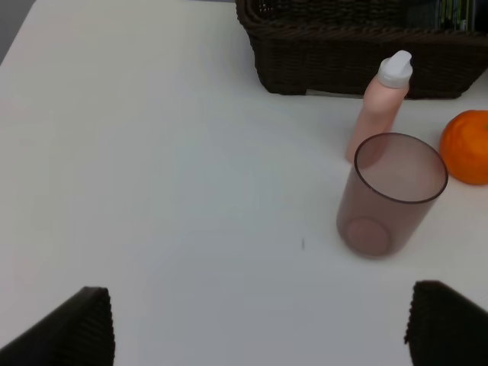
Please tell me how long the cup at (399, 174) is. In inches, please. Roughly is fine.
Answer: 4 in.
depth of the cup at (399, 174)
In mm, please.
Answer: 378 mm.
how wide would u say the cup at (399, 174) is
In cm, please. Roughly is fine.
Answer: 6 cm.
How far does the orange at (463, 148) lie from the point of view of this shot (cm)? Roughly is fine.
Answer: 44 cm.
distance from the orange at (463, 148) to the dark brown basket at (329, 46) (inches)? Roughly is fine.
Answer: 6 in.
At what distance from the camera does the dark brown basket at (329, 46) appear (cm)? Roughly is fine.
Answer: 46 cm.
